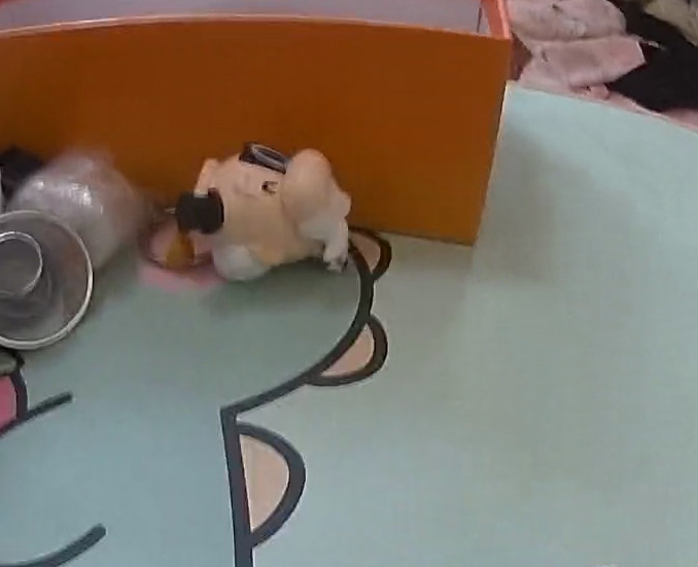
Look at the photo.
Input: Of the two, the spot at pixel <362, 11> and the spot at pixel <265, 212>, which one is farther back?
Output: The farther one is the spot at pixel <362, 11>.
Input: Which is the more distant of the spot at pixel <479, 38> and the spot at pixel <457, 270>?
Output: the spot at pixel <457, 270>
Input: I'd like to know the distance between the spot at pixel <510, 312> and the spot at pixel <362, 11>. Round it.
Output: About 16 cm, straight-line.
